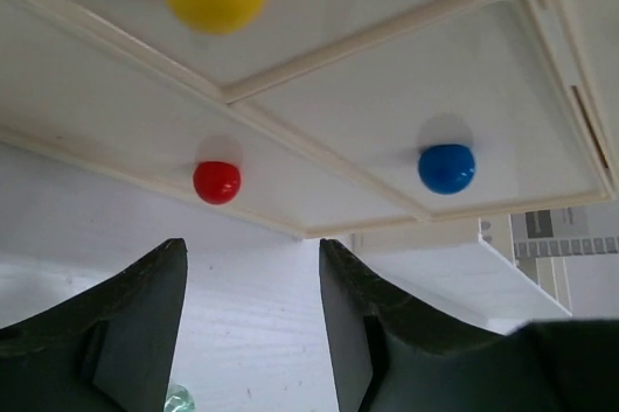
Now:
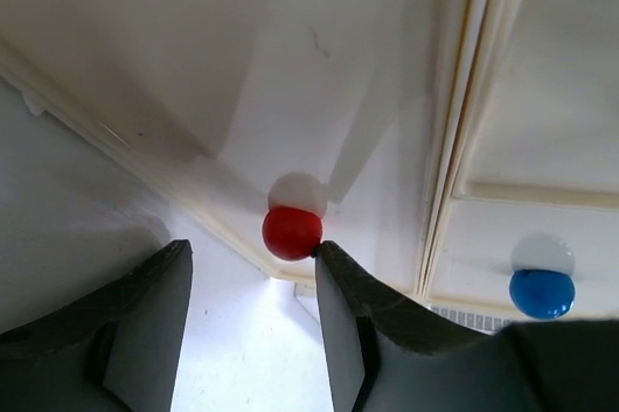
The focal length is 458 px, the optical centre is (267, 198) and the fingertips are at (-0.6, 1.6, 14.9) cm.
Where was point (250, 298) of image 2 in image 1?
[274, 257]
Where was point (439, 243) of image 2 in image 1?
[331, 153]
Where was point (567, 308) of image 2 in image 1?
[469, 174]
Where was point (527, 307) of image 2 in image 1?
[436, 184]
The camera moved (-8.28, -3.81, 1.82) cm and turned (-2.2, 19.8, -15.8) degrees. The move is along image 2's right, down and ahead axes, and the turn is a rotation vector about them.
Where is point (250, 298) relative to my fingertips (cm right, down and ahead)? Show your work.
In image 1: (274, 257)
Lens distortion: small
Corrected for the turn = (274, 257) rotated by (2.2, -19.8, 15.8) degrees = (97, 219)
Parallax in x = 97 - 250 = -153 px
Pixels from centre = 97 - 267 = -170 px
Depth = (focal length · move right - pixels from centre · move ahead) / parallax = (458 · (-8.28) - (-170) · 1.82) / (-153) = (-3792.24 - (-309.4)) / (-153) = -3482.84 / (-153) = 22.8 cm
Right of the camera = (x - centre x) · depth / focal length = (250 - 267) · 22.8 / 458 = -0.8 cm
Down from the camera = (y - centre y) · depth / focal length = (298 - 198) · 22.8 / 458 = 5.0 cm
From the fingertips = (right, down, depth) - fingertips = (-0.8, 5.0, 22.8) - (-0.6, 1.6, 14.9) = (-0.2, 3.4, 7.9) cm
Between the fingers? no
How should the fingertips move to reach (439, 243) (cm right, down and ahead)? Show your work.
In image 1: (331, 153)
Lens distortion: small
Corrected for the turn = (331, 153) rotated by (2.2, -19.8, 15.8) degrees = (186, 132)
Parallax in x = 186 - 439 = -253 px
Pixels from centre = 186 - 267 = -81 px
Depth = (focal length · move right - pixels from centre · move ahead) / parallax = (458 · (-8.28) - (-81) · 1.82) / (-253) = (-3792.24 - (-147.42)) / (-253) = -3644.82 / (-253) = 14.4 cm
Right of the camera = (x - centre x) · depth / focal length = (439 - 267) · 14.4 / 458 = 5.4 cm
Down from the camera = (y - centre y) · depth / focal length = (243 - 198) · 14.4 / 458 = 1.4 cm
From the fingertips = (right, down, depth) - fingertips = (5.4, 1.4, 14.4) - (-0.6, 1.6, 14.9) = (6.0, -0.2, -0.5) cm
Between the fingers? no
